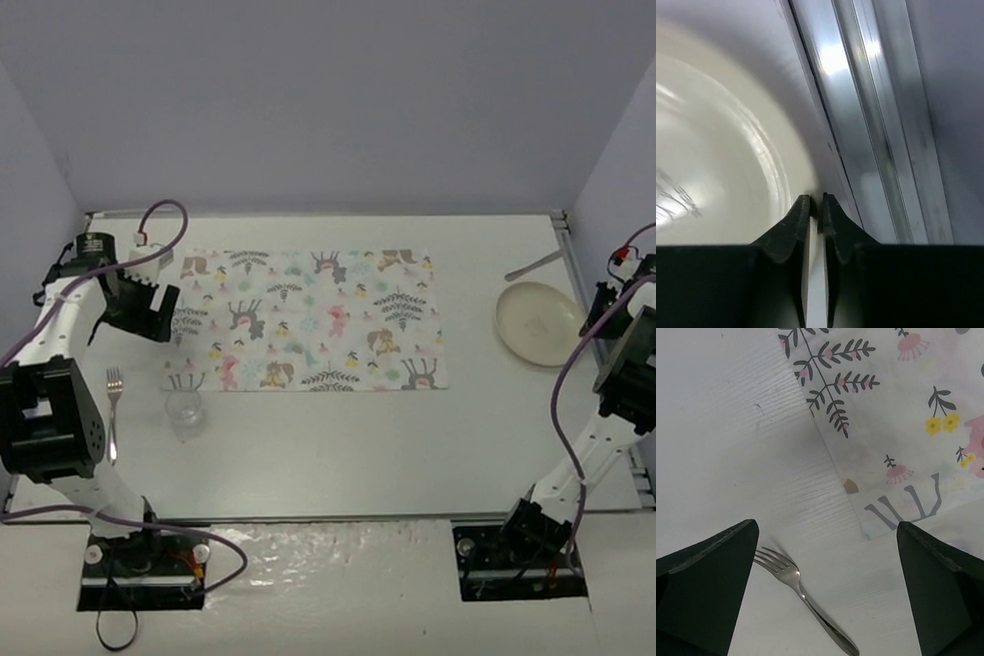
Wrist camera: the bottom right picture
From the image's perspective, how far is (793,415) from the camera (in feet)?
0.720

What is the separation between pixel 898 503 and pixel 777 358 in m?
0.157

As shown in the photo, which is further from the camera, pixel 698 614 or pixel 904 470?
pixel 904 470

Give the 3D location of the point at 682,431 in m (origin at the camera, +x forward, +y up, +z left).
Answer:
(0.230, 0.050, 0.115)

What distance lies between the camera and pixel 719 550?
0.107m

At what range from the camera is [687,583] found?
3.33 inches

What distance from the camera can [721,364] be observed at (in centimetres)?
20.9

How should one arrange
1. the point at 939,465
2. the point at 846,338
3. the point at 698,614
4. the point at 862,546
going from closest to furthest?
1. the point at 698,614
2. the point at 846,338
3. the point at 939,465
4. the point at 862,546

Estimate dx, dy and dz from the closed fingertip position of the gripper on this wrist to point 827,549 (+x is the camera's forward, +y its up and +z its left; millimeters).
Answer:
(115, -38, -3)

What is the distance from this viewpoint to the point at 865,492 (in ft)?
0.788

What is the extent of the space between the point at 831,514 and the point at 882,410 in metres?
0.102

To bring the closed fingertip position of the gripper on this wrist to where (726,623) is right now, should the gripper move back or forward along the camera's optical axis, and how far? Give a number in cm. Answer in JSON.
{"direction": "back", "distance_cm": 3.6}

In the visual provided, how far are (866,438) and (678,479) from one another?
171mm

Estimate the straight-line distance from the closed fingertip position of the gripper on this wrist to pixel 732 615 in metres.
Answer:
0.063

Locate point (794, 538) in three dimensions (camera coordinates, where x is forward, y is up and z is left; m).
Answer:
(0.262, -0.046, 0.025)

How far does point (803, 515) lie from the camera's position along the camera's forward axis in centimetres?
25.2

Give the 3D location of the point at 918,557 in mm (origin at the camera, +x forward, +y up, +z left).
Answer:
(110, -28, -42)

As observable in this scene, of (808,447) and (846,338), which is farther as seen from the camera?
(808,447)

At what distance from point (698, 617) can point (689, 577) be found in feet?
0.053

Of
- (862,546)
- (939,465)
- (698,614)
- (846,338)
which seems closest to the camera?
(698,614)

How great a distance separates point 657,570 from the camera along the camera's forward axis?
0.082 metres

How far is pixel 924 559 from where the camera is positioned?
10.4cm

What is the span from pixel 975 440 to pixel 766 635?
0.990 ft

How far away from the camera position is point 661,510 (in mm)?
258

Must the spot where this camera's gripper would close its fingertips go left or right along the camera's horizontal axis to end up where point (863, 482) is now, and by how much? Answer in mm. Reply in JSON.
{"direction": "right", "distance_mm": 35}

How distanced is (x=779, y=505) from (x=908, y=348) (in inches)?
6.59

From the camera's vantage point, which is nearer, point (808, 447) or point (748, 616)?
point (808, 447)
